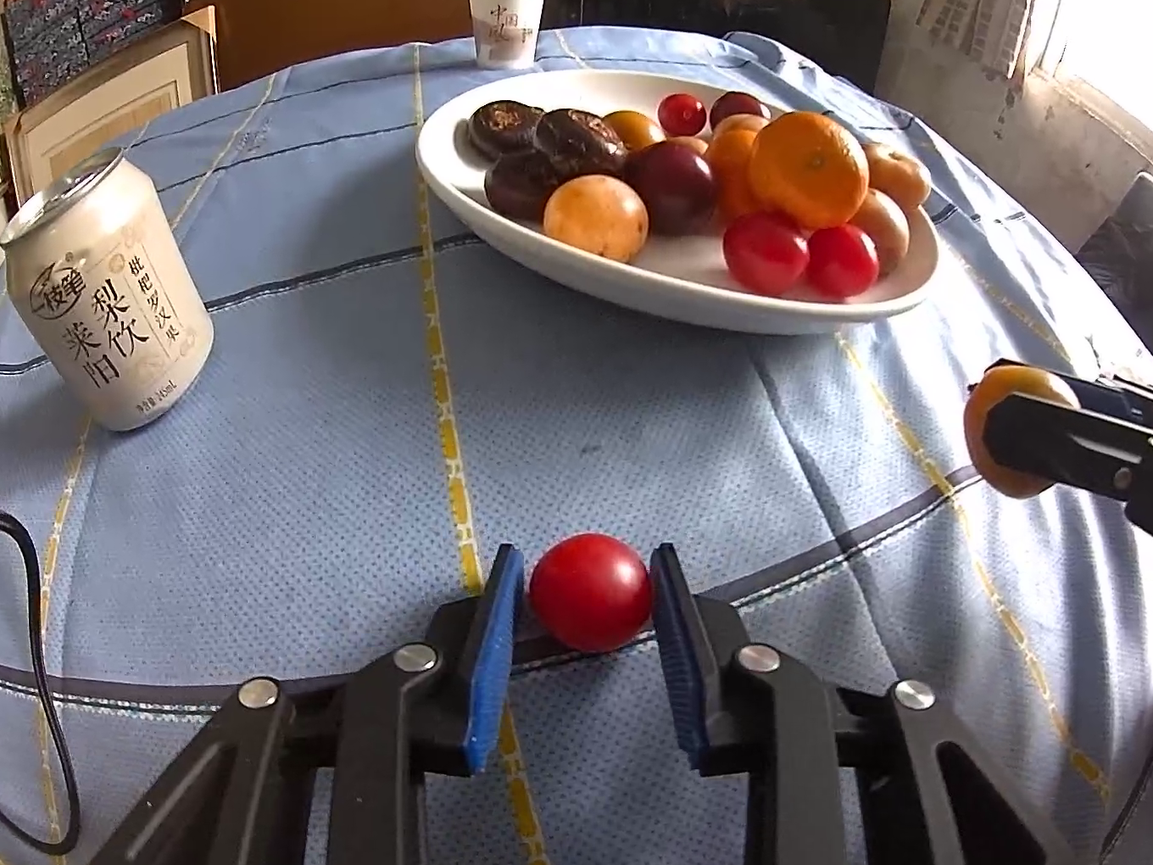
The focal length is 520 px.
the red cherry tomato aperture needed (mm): 26
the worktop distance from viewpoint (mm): 141
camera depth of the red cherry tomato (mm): 105
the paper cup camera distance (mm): 349
